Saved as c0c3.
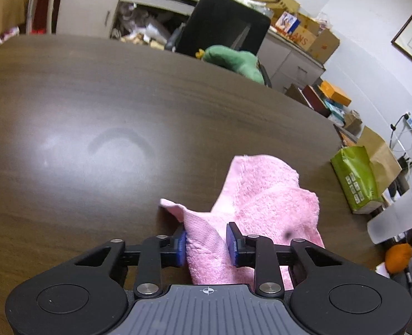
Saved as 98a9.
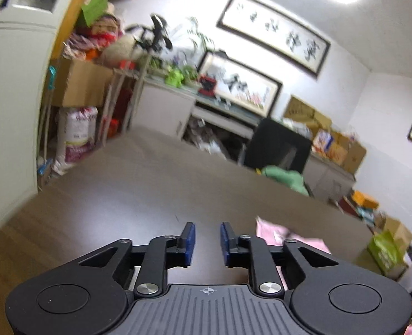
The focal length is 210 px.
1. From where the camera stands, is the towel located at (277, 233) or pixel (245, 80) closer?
towel located at (277, 233)
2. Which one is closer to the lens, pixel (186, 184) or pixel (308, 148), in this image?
pixel (186, 184)
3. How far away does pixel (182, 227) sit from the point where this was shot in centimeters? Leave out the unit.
29.3
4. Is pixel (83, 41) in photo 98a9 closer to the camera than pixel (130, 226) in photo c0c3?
No
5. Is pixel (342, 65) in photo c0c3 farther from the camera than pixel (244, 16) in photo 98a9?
No
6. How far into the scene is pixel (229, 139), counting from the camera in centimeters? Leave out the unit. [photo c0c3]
29.6
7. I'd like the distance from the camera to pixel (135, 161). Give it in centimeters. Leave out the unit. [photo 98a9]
40.8
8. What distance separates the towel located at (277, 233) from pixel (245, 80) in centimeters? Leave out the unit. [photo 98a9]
191.2
